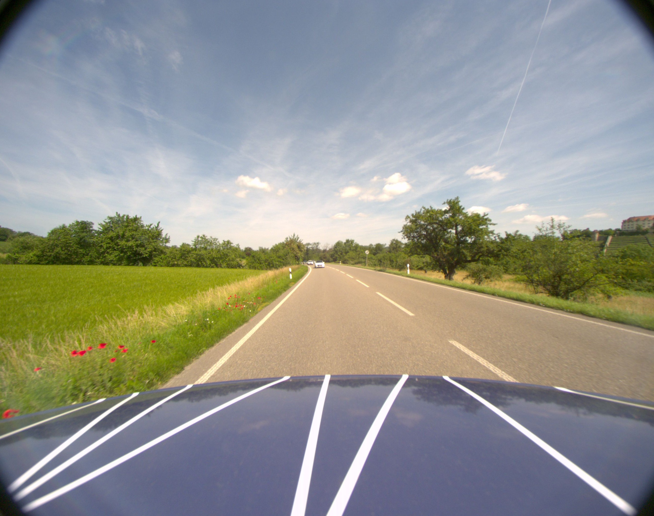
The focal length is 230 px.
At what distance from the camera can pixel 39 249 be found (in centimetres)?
3563

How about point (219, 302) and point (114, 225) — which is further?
point (114, 225)

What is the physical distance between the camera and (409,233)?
73.2 feet

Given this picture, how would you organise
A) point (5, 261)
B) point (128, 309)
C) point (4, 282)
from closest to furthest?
1. point (128, 309)
2. point (4, 282)
3. point (5, 261)

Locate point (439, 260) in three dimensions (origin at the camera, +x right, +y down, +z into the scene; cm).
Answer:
(1049, -4, 2163)

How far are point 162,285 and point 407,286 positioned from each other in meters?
17.2

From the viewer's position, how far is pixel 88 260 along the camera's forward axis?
3621cm

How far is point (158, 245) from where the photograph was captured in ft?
135

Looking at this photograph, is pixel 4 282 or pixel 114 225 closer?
pixel 4 282

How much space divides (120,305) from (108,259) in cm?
3677

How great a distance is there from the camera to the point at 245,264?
47948mm

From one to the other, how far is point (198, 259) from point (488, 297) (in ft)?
148

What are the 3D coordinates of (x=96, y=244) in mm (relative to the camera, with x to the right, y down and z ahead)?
(-37735, -2693, 37394)

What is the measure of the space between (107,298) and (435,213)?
2459 centimetres

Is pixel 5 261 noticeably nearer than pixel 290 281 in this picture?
No

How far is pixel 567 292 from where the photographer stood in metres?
13.0

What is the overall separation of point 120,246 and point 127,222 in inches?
210

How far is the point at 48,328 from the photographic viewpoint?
7475 millimetres

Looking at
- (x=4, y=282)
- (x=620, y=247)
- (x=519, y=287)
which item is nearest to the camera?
(x=4, y=282)

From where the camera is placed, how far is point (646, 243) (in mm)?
69811

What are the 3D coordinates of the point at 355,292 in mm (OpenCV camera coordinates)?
(1319, 1528, 10992)

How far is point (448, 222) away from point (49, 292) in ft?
92.4

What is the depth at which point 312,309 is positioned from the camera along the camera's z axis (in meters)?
7.68
